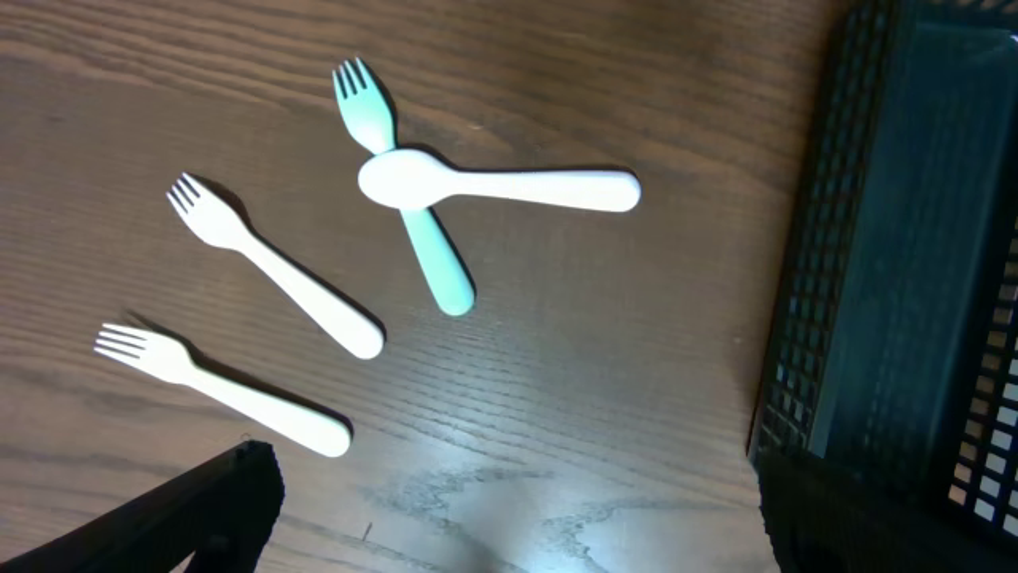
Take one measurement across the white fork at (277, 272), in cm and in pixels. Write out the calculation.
True size ≈ 15.9 cm
Edges: (172, 187), (377, 353)
Size in the image = √((377 − 172)² + (353 − 187)²) = 264 px
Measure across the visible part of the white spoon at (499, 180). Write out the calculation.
True size ≈ 15.9 cm
Edges: (358, 179), (638, 181)
Size in the image = √((638 − 358)² + (181 − 179)²) = 280 px
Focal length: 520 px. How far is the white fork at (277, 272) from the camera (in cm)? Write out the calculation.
Distance from the camera = focal length × true size / size in the image = 520 × 15.9 / 264 = 31.3 cm
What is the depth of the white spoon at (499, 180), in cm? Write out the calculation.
Distance from the camera = focal length × true size / size in the image = 520 × 15.9 / 280 = 29.5 cm
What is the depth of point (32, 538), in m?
0.331
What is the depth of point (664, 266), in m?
0.297
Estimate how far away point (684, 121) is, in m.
0.290
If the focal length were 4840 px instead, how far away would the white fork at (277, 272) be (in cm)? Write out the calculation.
Distance from the camera = focal length × true size / size in the image = 4840 × 15.9 / 264 = 291.5 cm
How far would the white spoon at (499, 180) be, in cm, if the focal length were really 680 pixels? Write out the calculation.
Distance from the camera = focal length × true size / size in the image = 680 × 15.9 / 280 = 38.6 cm
